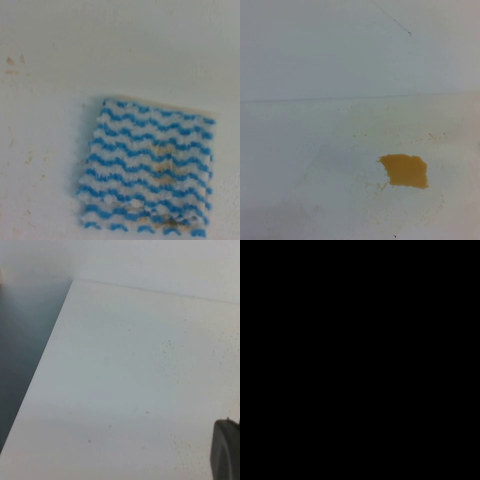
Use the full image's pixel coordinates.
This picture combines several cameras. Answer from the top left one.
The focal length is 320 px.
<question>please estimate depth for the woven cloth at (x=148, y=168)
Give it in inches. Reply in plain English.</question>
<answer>The woven cloth at (x=148, y=168) has a depth from the camera of 11.1 inches.</answer>
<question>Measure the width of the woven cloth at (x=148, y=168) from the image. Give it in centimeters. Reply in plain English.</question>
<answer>Side to side, the width of the woven cloth at (x=148, y=168) is about 11.3 centimeters.</answer>
